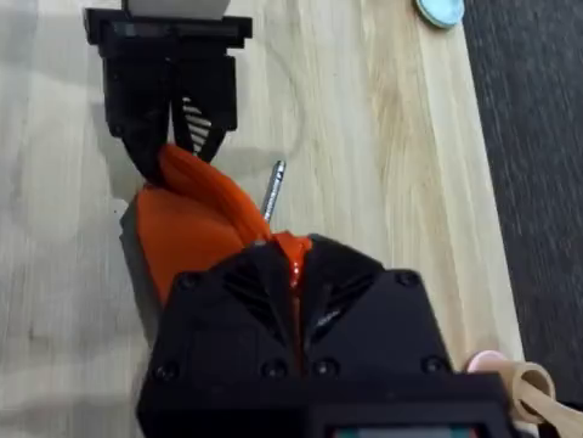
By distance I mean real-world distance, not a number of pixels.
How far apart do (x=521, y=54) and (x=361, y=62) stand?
200.2 cm

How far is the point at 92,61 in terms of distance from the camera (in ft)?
1.396

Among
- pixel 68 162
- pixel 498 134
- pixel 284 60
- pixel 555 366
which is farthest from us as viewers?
pixel 498 134

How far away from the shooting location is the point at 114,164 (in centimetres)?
41.0

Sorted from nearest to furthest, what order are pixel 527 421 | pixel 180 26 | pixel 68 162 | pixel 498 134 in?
pixel 180 26
pixel 68 162
pixel 527 421
pixel 498 134

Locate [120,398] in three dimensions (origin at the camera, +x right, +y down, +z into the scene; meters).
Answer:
(-0.139, 0.146, 0.365)

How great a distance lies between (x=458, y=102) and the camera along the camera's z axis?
1.996 ft

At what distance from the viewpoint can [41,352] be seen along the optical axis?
0.352 m

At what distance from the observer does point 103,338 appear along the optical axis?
1.217 feet

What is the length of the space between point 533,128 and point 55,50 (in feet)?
6.974

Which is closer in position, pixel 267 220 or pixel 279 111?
pixel 267 220

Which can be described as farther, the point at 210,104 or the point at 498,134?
the point at 498,134

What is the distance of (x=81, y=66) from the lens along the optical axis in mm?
421

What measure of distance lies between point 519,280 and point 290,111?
1.566m

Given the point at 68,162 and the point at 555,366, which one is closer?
the point at 68,162

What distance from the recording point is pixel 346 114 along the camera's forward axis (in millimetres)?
528

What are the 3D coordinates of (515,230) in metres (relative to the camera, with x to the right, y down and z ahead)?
(0.913, 0.047, 1.805)

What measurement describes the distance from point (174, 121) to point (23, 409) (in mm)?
246

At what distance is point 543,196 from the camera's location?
1.936 meters

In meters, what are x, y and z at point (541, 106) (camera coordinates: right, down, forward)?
(1.192, -0.538, 2.106)

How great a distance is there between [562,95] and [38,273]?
250.3cm

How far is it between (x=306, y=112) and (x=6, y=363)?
1.211ft

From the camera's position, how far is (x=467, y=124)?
1.980 feet
